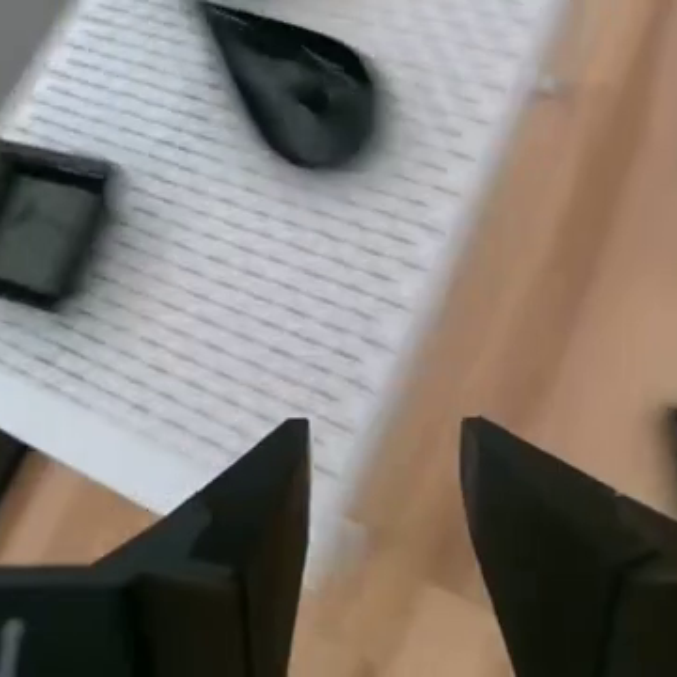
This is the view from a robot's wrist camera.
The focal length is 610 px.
What left/right and up/down correction puts the black teardrop plate at pixel column 301, row 76 dead ahead of the jaws?
A. right by 2.3 cm, down by 7.3 cm B. right by 2.3 cm, up by 7.3 cm C. left by 2.3 cm, down by 7.3 cm D. left by 2.3 cm, up by 7.3 cm
Answer: D
Still short of the black teardrop plate at pixel column 301, row 76 after the jaws advance 30 cm straight ahead?
A. No B. Yes
Answer: A
